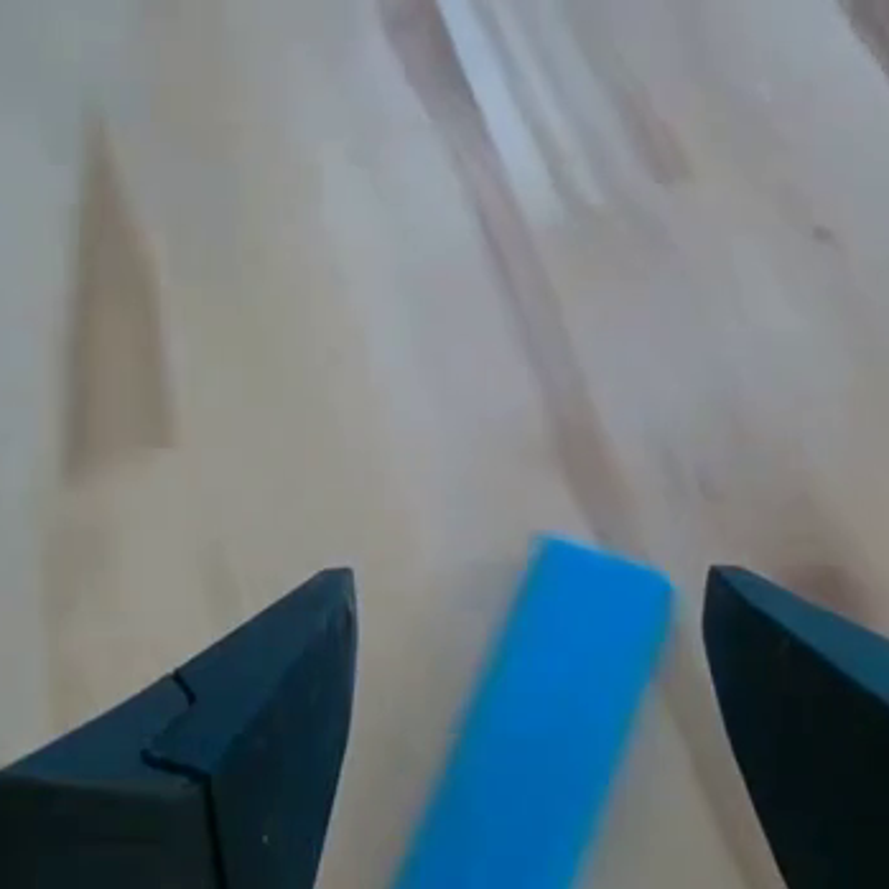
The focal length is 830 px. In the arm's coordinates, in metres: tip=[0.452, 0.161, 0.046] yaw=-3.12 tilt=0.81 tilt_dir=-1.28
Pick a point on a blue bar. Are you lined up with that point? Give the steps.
Blue bar: at (548, 701)
Where the gripper would land, going straight down: (576, 650)
Gap right in the picture ≈ -0.005 m
Gap up in the picture ≈ -0.009 m
Picture right, in the arm's axes = (cos(yaw), sin(yaw)) = (cos(-3.12), sin(-3.12)) = (-1.000, -0.022)
Picture up, in the arm's axes = (-sin(yaw), cos(yaw)) = (0.022, -1.000)
Move = gap right × picture right + gap up × picture up = -0.005 × (-1.000, -0.022) + (-0.009) × (0.022, -1.000) = (0.005, 0.009) m
Goal = tip + move = (0.452, 0.161) + (0.005, 0.009) = (0.457, 0.170) m
Distance to move = √(0.005² + 0.009²) = 0.010 m
Lined up (within 0.02 m)? 0.010 < 0.02, so yes
